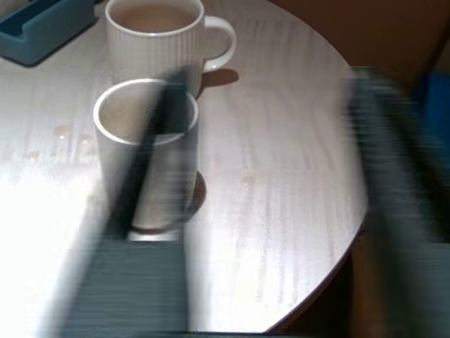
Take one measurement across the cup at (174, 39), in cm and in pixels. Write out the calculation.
Real size ≈ 13.2 cm
Edge pixels: (107, 28), (235, 49)
Size in the image = √((235 - 107)² + (49 - 28)²) = 130 px
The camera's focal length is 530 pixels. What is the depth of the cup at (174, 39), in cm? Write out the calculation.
Distance from the camera = focal length × real size / size in the image = 530 × 13.2 / 130 = 53.8 cm
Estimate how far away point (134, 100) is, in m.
0.390
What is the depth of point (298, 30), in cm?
66.5
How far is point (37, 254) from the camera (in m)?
0.397
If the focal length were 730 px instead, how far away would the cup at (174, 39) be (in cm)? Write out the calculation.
Distance from the camera = focal length × real size / size in the image = 730 × 13.2 / 130 = 74.1 cm
